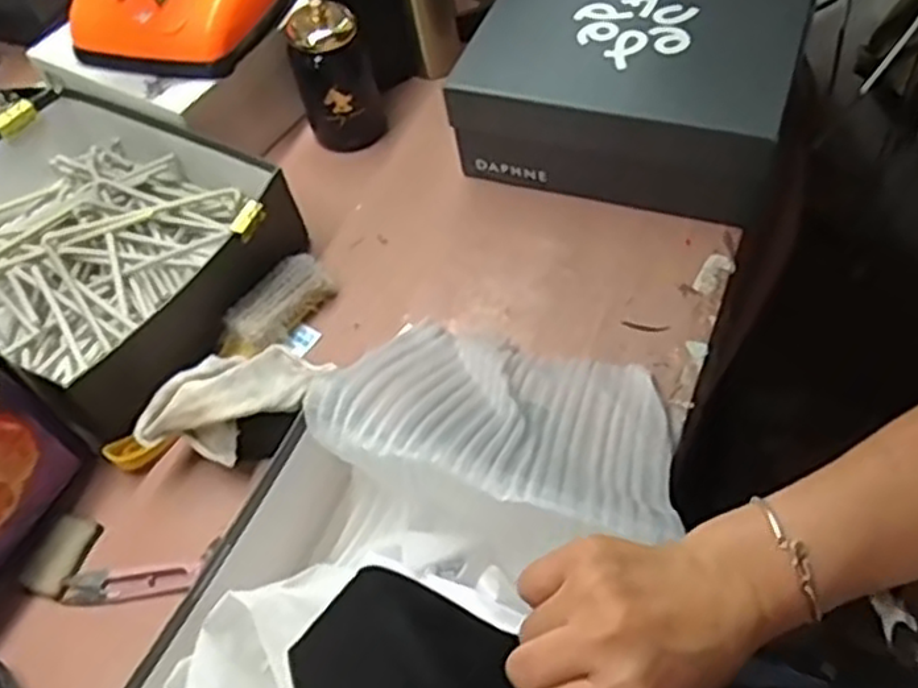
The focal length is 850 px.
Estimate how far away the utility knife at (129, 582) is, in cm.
62.0
